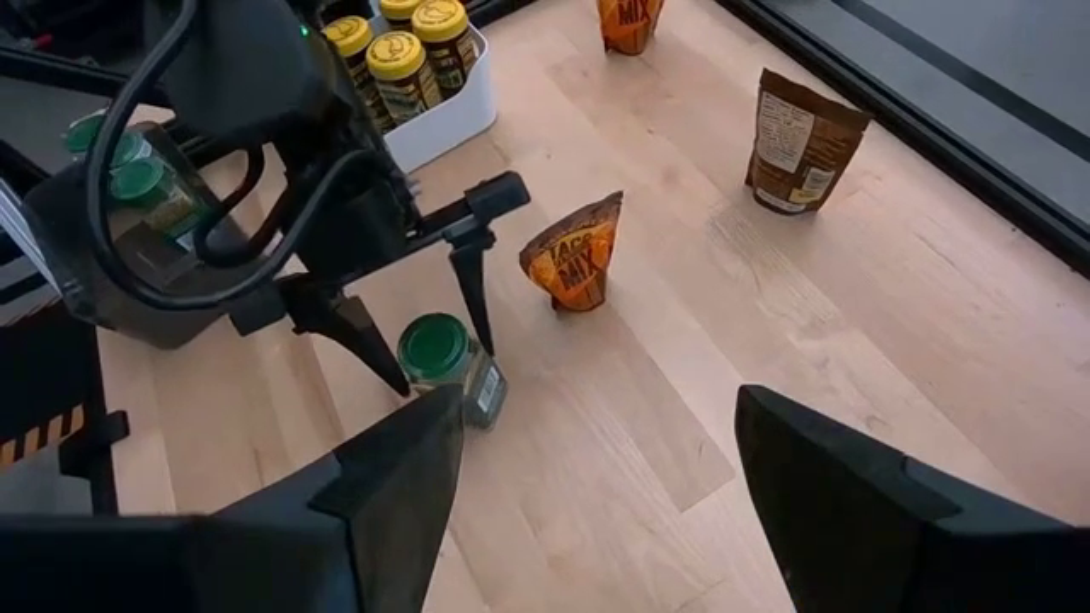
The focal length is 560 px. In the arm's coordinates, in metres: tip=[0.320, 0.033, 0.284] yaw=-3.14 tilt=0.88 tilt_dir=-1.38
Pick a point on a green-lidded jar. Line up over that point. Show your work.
Green-lidded jar: at (445, 358)
Spot straight below the gripper: (660, 546)
Gap right in the image ≈ -0.114 m
Gap up in the image ≈ 0.097 m
Image right, in the arm's axes = (cos(yaw), sin(yaw)) = (cos(-3.14), sin(-3.14)) = (-1.000, -0.002)
Image up, in the arm's axes = (-sin(yaw), cos(yaw)) = (0.002, -1.000)
Move = gap right · image right + gap up · image up = -0.114 · (-1.000, -0.002) + 0.097 · (0.002, -1.000) = (0.114, -0.097) m
Goal = tip + move = (0.320, 0.033) + (0.114, -0.097) = (0.434, -0.064) m
Length of the move = √(0.114² + (-0.097)²) = 0.150 m
Lined up already (within 0.02 m)? 0.150 ≥ 0.02, so no
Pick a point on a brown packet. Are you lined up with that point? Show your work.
Brown packet: at (811, 130)
Spot straight below the gripper: (660, 546)
Gap right in the image ≈ 0.133 m
Gap up in the image ≈ 0.262 m
Image right, in the arm's axes = (cos(yaw), sin(yaw)) = (cos(-3.14), sin(-3.14)) = (-1.000, -0.002)
Image up, in the arm's axes = (-sin(yaw), cos(yaw)) = (0.002, -1.000)
Move = gap right · image right + gap up · image up = 0.133 · (-1.000, -0.002) + 0.262 · (0.002, -1.000) = (-0.132, -0.262) m
Goal = tip + move = (0.320, 0.033) + (-0.132, -0.262) = (0.188, -0.229) m
Length of the move = √((-0.132)² + (-0.262)²) = 0.293 m
Lined up (within 0.02 m)? 0.293 ≥ 0.02, so no
